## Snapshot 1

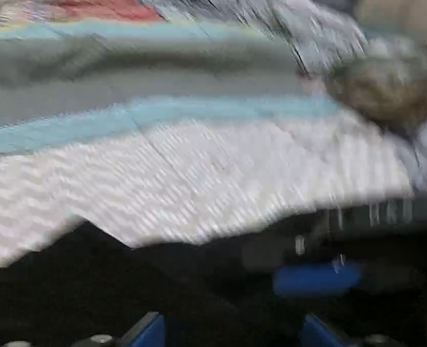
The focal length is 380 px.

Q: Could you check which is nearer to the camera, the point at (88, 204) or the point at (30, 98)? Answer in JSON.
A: {"answer": "point at (88, 204)"}
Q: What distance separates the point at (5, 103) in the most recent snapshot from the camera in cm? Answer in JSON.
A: {"answer_cm": 53}
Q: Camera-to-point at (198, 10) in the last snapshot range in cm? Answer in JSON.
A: {"answer_cm": 102}
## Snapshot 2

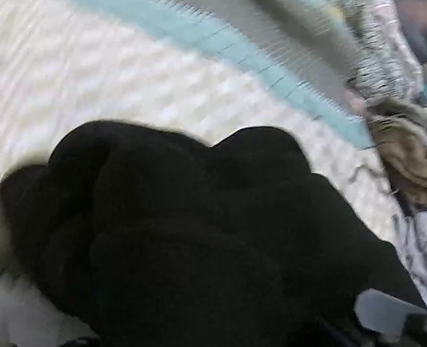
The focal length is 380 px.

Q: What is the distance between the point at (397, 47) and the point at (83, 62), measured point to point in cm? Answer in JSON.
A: {"answer_cm": 90}
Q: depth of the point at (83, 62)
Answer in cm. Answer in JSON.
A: {"answer_cm": 31}
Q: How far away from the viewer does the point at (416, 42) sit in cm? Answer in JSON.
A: {"answer_cm": 100}
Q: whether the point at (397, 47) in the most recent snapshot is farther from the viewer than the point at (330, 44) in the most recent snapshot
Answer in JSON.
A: {"answer": true}
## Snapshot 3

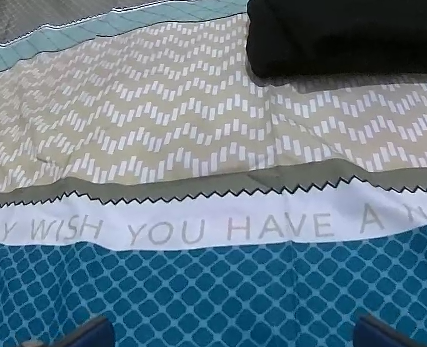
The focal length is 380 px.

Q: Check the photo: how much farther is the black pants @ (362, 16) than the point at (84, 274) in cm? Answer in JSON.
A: {"answer_cm": 5}
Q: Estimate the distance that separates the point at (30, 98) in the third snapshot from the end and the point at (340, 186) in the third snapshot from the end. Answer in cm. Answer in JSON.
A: {"answer_cm": 48}
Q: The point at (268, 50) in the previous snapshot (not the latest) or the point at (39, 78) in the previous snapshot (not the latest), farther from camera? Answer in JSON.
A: {"answer": "point at (268, 50) in the previous snapshot (not the latest)"}
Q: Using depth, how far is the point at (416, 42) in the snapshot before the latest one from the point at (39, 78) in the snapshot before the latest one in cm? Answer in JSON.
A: {"answer_cm": 109}
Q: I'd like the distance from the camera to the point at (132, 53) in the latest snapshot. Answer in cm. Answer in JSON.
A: {"answer_cm": 42}
